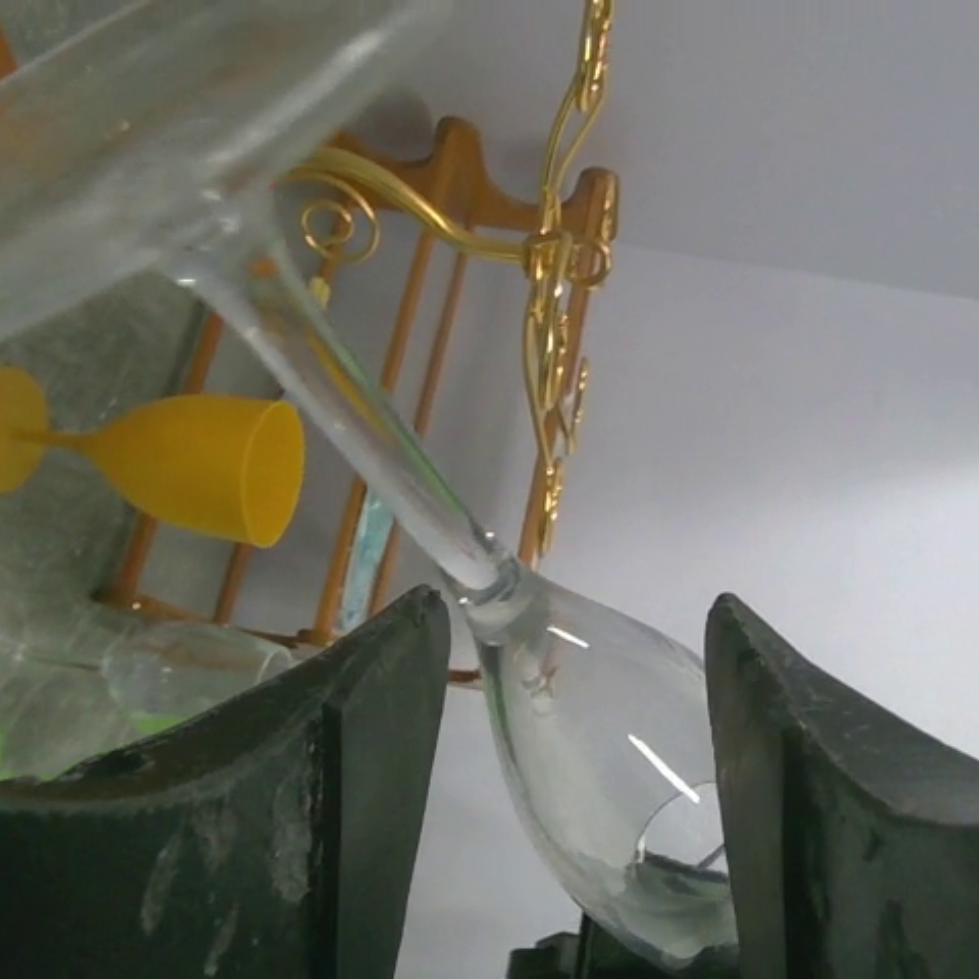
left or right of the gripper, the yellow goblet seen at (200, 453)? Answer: I'd say left.
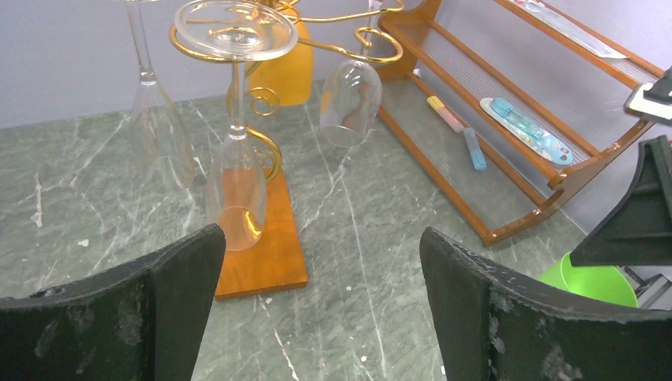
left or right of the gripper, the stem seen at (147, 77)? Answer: I'd say left.
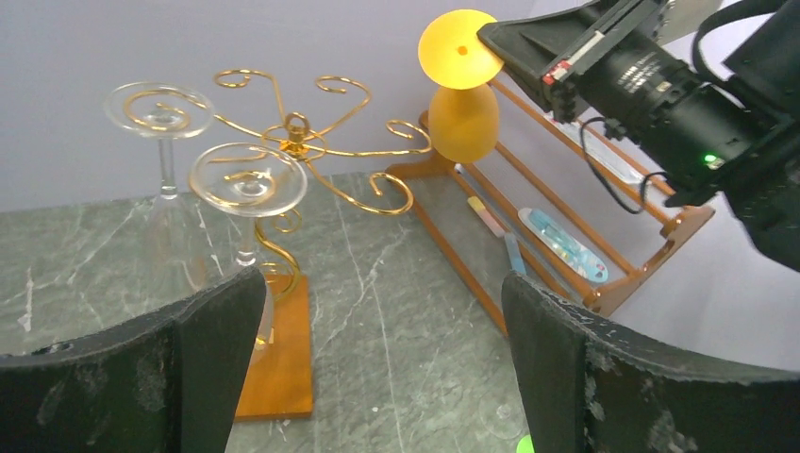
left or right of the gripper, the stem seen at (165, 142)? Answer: I'd say left.
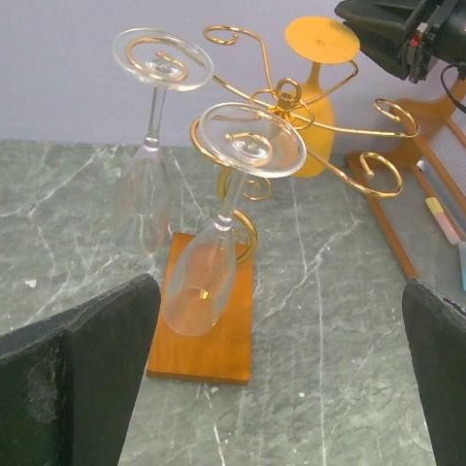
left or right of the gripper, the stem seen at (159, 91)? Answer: I'd say left.
